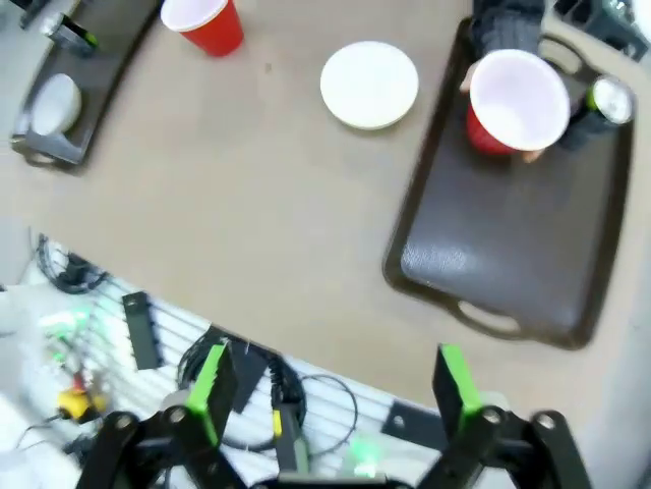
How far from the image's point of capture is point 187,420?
0.325 ft

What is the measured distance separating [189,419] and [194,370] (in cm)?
56.3

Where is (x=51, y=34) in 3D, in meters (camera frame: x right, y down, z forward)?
(-0.474, -0.375, 0.424)

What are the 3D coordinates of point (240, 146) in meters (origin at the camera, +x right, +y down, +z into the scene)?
(-0.114, -0.141, 0.470)

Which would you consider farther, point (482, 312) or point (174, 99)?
point (174, 99)

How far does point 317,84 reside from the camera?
18.00 inches

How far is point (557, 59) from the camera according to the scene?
1.301 ft

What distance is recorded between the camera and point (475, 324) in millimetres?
384

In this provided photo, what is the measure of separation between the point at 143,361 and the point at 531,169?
28.02 inches

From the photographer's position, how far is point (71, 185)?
519mm

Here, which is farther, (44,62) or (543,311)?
(44,62)

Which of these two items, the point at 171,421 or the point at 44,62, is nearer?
the point at 171,421

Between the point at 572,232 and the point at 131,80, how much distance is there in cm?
69.4

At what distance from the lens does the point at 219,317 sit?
465 mm

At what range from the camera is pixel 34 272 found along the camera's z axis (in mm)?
670

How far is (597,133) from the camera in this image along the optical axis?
32.5 cm

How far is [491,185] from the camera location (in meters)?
0.41

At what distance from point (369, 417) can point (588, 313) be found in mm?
375

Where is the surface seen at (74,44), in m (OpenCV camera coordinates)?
(-0.455, -0.375, 0.478)

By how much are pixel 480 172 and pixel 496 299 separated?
0.503 ft

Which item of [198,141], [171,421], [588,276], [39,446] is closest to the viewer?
[171,421]

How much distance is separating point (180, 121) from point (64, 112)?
0.22 metres

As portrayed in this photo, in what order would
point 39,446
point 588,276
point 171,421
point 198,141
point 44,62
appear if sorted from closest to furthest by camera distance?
point 171,421 < point 588,276 < point 198,141 < point 44,62 < point 39,446
